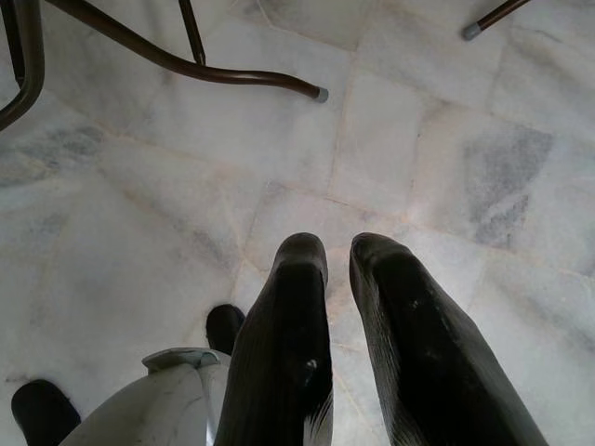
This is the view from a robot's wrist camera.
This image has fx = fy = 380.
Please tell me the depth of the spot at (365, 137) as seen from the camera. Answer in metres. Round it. Approximately 0.67 metres
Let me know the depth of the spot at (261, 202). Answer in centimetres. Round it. Approximately 64 centimetres
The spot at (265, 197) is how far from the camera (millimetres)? Approximately 644 millimetres
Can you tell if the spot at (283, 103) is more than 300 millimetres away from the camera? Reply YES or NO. YES
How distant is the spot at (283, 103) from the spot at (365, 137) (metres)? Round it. Approximately 0.16 metres
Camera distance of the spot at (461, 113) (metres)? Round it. Approximately 0.69 metres
